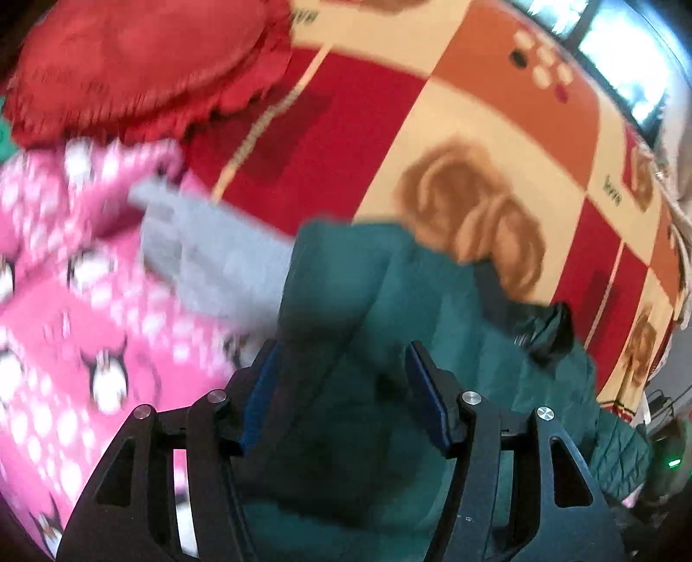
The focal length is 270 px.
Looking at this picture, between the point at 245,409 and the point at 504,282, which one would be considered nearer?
the point at 245,409

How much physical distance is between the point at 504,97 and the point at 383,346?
0.320 meters

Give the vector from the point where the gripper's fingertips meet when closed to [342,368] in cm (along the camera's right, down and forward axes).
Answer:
(0.0, 1.2, 1.0)

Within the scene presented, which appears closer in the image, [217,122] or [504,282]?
[217,122]

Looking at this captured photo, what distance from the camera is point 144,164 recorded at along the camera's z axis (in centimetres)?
18.5

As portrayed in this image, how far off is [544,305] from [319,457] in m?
0.306

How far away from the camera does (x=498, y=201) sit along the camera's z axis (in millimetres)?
247

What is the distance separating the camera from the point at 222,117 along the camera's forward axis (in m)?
0.228

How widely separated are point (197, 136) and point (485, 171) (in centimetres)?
31.3

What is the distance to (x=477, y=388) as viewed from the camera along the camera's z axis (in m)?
0.157

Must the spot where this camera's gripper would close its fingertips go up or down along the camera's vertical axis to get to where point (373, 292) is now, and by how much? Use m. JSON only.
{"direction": "up", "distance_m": 0.030}

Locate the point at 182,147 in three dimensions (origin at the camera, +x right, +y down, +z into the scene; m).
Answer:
(-0.169, -0.144, 0.217)

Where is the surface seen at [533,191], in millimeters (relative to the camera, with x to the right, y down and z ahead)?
(224, -109, 242)

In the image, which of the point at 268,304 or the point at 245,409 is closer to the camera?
the point at 245,409

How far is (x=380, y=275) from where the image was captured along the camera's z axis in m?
0.164

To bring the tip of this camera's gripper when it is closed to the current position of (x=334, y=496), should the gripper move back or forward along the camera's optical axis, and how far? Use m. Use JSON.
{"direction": "back", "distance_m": 0.019}

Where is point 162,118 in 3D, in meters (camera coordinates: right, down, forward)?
(-0.192, -0.176, 0.194)

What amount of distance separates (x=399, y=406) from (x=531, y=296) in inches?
9.29

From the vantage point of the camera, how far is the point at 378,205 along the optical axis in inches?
9.87

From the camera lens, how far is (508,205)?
24.7cm

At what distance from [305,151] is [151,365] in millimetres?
236

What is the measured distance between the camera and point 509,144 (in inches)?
9.18

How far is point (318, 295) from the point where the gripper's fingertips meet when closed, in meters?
0.038

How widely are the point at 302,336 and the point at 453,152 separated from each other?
0.782 ft

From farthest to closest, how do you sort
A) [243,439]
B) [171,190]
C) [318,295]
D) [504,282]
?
[504,282] → [171,190] → [318,295] → [243,439]

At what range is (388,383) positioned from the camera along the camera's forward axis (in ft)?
0.467

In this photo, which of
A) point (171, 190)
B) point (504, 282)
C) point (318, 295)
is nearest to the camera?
point (318, 295)
